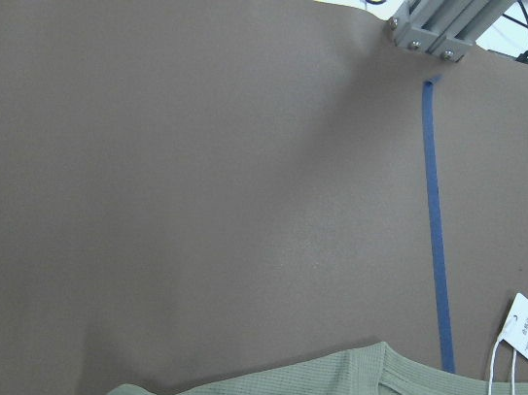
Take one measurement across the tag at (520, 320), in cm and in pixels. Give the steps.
Real size ~ 4.4 cm
Opposite edges: (520, 294), (520, 353)
Size in the image = 353 - 294 = 59 px
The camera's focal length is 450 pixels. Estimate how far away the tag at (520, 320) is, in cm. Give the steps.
Distance = focal length * real size / size in the image = 450 * 4.4 / 59 = 33.6 cm
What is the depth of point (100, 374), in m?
0.253
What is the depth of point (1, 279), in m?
0.257
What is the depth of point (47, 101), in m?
0.301
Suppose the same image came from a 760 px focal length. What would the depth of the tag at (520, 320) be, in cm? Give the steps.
Distance = focal length * real size / size in the image = 760 * 4.4 / 59 = 56.7 cm
